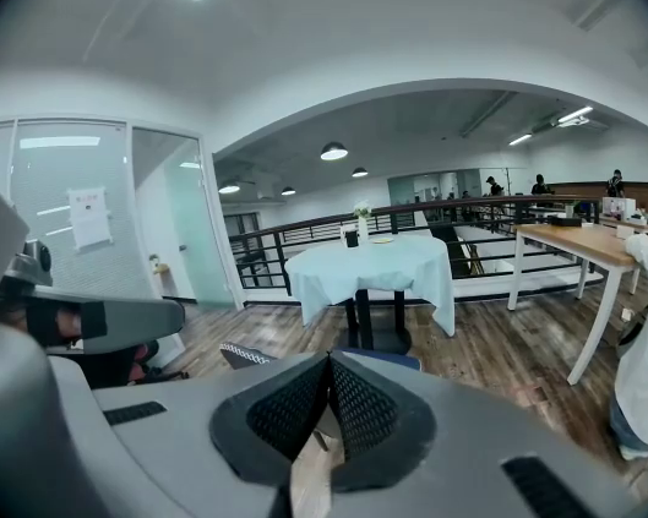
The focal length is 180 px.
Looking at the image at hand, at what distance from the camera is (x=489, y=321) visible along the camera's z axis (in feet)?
3.802

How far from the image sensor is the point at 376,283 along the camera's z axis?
2.336 feet

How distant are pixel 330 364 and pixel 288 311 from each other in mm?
2101

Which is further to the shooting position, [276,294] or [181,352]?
[276,294]

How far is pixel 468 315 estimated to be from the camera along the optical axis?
1319 mm

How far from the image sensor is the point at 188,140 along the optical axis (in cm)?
179.6

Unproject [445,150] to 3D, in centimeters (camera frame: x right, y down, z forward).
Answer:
(346.9, -317.1, 426.7)

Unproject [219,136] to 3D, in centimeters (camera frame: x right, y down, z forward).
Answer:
(-134.4, -156.7, 194.8)

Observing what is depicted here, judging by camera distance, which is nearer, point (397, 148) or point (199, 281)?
point (199, 281)

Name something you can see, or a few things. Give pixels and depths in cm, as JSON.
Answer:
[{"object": "table", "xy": [374, 267], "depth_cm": 76.7}]

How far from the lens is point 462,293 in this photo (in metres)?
1.568

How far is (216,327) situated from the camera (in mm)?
1950

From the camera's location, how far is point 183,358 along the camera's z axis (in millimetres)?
1416

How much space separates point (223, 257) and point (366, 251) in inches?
74.94

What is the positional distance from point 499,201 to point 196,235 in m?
3.529

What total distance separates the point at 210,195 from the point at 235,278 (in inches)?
43.83

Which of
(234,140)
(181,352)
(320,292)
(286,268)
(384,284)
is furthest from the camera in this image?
(234,140)

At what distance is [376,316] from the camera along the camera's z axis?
5.376 feet
